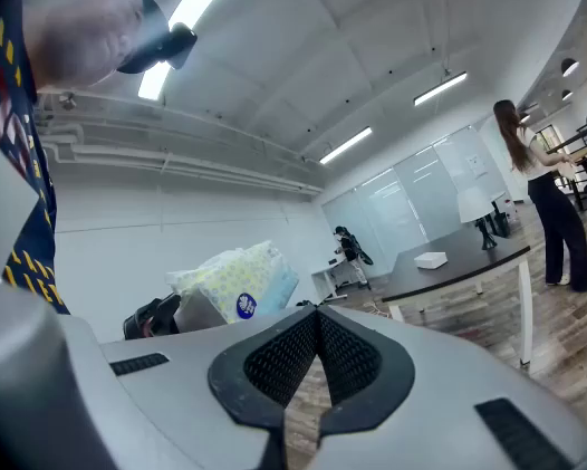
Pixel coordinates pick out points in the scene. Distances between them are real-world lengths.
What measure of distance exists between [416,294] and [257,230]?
272.2 cm

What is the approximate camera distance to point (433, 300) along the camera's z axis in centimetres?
156.1

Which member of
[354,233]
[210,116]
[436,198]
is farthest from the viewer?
[354,233]

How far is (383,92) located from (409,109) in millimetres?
1169

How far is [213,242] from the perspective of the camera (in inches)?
95.53

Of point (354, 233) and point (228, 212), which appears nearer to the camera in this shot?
point (228, 212)

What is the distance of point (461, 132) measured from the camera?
7.087ft

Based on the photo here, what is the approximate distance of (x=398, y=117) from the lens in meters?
2.975

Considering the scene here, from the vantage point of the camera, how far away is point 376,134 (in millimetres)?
3384

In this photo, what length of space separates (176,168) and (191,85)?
117.8 cm

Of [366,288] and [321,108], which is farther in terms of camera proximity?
[366,288]

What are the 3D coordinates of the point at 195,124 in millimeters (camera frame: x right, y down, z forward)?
(-1656, -1762, 2303)

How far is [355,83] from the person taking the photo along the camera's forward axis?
2.283m

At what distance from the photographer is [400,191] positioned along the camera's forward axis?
3.267m

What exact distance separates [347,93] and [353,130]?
98.3 centimetres

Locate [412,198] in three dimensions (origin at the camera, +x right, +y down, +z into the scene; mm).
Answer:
(2598, -794, 3109)

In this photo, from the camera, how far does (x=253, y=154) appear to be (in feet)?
11.300

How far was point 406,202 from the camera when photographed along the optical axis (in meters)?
3.202

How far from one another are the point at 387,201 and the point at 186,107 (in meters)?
4.264

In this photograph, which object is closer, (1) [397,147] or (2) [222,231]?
(2) [222,231]

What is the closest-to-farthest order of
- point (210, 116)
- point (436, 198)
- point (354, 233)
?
1. point (210, 116)
2. point (436, 198)
3. point (354, 233)

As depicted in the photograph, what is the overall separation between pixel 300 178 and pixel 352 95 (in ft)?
7.729

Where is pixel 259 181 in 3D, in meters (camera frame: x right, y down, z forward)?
(-0.638, -0.972, 3.010)
